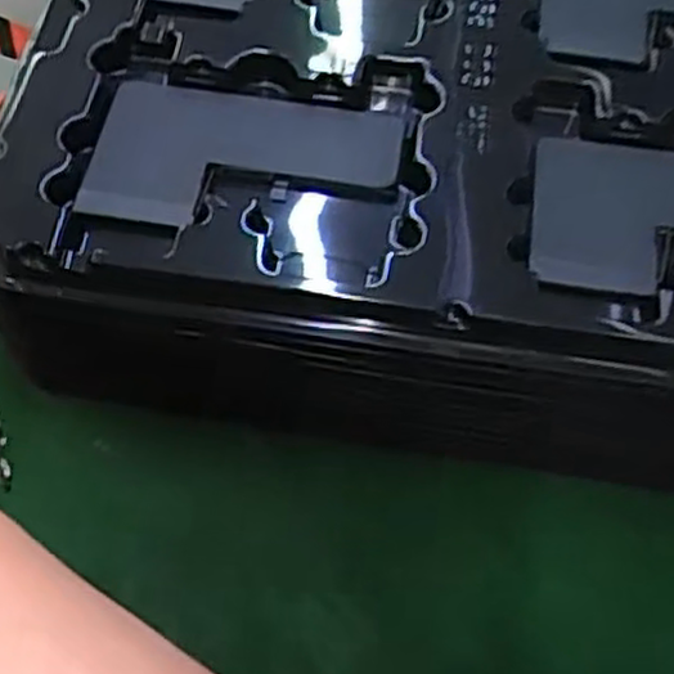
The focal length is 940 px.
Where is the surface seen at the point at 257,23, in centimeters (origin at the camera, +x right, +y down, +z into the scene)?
(-2.7, -10.6, 33.0)

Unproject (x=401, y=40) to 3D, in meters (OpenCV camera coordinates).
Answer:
(0.021, -0.100, 0.332)

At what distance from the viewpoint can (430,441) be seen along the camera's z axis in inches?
12.40

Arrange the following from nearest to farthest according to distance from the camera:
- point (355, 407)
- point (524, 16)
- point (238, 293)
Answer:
point (238, 293), point (355, 407), point (524, 16)

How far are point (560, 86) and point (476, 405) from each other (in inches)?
4.37

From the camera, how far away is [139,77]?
0.32m

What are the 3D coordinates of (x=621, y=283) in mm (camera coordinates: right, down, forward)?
(82, -15, 284)

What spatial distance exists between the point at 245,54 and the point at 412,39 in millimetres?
56

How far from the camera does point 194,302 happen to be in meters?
0.27

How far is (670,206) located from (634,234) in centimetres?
1.8

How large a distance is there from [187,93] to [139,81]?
0.02 m

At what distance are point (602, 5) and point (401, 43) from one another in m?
0.07

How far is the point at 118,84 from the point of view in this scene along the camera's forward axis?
1.048 feet

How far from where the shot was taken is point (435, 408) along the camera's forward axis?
0.989 ft

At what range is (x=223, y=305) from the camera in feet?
0.89

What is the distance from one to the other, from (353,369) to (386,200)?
5.5cm

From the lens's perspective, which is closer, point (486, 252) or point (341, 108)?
point (486, 252)

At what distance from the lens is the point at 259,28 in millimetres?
330

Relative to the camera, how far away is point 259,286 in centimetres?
26.9

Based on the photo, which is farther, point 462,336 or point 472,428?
point 472,428

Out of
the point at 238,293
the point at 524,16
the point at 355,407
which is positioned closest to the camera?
the point at 238,293

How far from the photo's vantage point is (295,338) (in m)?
0.28

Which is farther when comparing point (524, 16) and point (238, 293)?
point (524, 16)
